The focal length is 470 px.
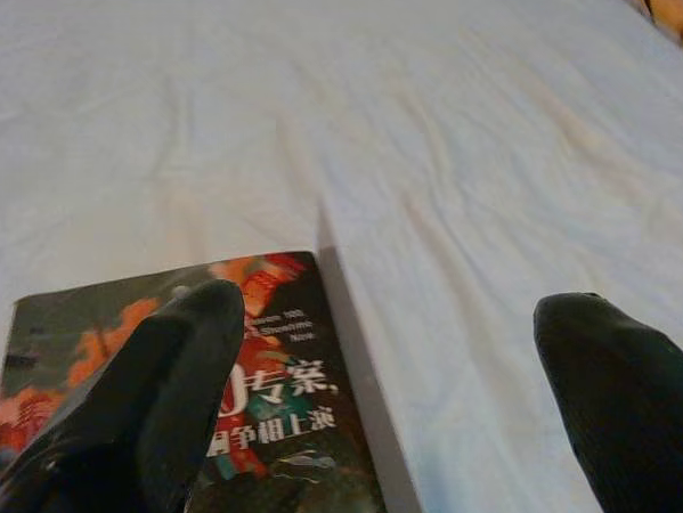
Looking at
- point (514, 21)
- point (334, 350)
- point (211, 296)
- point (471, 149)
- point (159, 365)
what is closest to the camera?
point (159, 365)

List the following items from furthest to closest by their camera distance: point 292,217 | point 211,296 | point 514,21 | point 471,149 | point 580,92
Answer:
point 514,21 → point 580,92 → point 471,149 → point 292,217 → point 211,296

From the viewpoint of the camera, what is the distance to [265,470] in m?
0.179

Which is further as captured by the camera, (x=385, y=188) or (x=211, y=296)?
(x=385, y=188)

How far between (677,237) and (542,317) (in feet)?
0.934

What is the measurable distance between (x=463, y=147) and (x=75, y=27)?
0.363m

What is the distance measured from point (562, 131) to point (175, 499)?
0.401m

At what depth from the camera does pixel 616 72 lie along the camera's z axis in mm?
464

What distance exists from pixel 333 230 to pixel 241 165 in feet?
0.277

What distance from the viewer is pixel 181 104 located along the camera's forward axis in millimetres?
359

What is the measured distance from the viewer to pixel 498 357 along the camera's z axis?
0.777 ft

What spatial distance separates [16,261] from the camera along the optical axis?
0.247 metres

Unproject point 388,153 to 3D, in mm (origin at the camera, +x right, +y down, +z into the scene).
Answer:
(34, -76, 340)

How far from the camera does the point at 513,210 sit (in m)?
0.310

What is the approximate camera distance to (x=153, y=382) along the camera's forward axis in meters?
0.062

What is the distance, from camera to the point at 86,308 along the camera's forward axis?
220mm

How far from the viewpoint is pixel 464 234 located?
0.292m

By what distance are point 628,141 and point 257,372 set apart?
1.176ft

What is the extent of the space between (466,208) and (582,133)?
0.506 feet

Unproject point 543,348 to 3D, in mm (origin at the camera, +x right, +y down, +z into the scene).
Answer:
(41, 19, 93)

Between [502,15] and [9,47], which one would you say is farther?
[502,15]

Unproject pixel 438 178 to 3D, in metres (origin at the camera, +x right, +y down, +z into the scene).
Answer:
(0.068, -0.055, 0.326)
